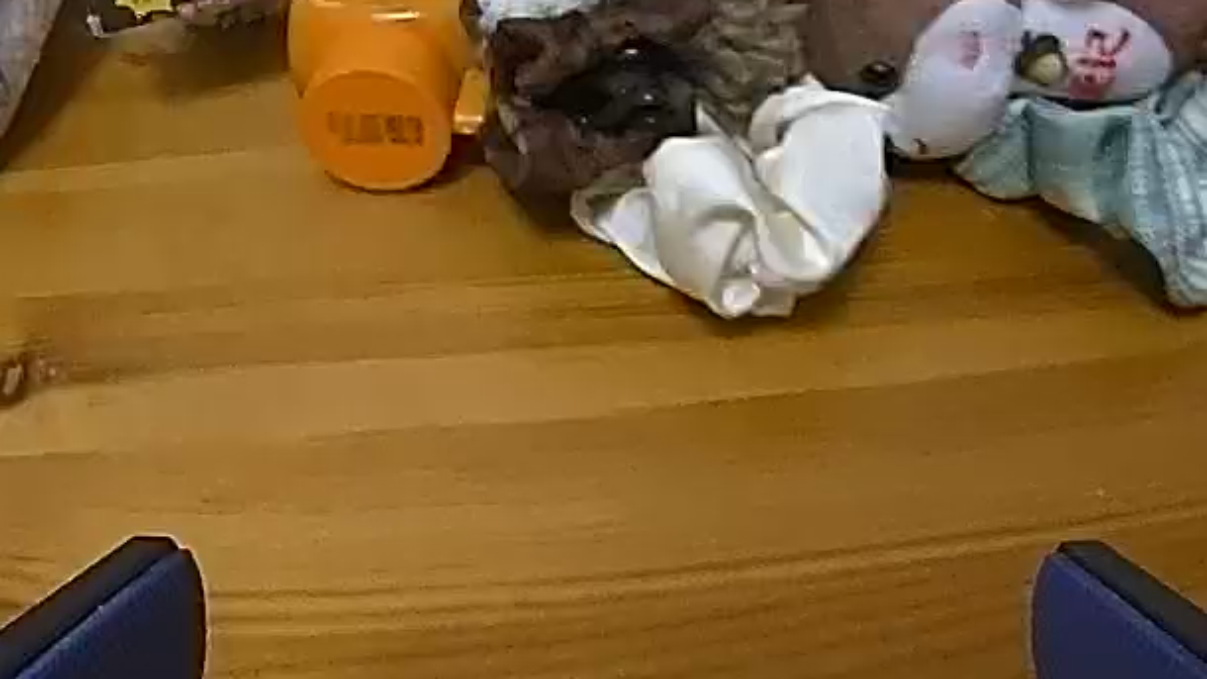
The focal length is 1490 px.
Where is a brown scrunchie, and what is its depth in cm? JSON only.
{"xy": [598, 82], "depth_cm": 30.7}
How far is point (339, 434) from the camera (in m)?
0.290
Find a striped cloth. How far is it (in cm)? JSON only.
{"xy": [1182, 171], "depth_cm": 30.5}
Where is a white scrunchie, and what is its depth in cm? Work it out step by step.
Position in the image: (766, 200)
Edge pixels: (655, 277), (883, 117)
Size in pixels = √((883 - 655)² + (277 - 117)²) = 279 px
Physical size ≈ 5.6 cm
Depth = focal length × physical size / size in pixels = 1490 × 5.6 / 279 = 29.9 cm
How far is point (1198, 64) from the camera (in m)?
0.339
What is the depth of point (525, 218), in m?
0.340
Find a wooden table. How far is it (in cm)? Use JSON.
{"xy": [430, 497], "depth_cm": 27.8}
